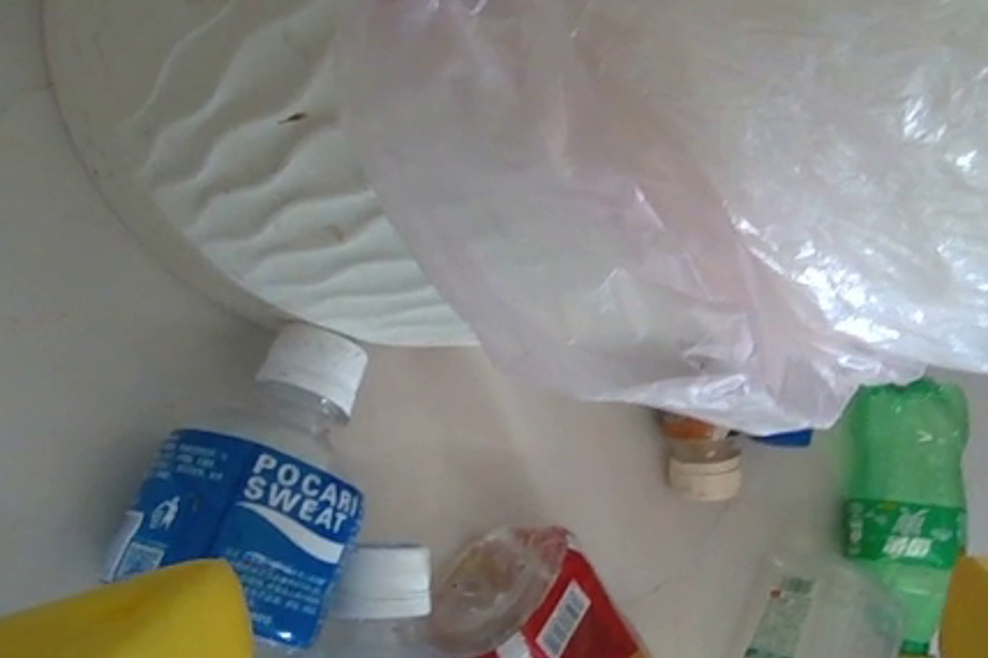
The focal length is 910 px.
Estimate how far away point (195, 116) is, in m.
0.201
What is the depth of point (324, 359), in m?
0.280
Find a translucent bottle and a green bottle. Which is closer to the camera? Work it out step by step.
Translucent bottle: pixel (241, 488), depth ≈ 24.3 cm
Green bottle: pixel (903, 430), depth ≈ 48.8 cm
Compare the depths: 24.3 < 48.8
Closer: translucent bottle
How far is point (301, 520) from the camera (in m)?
0.249
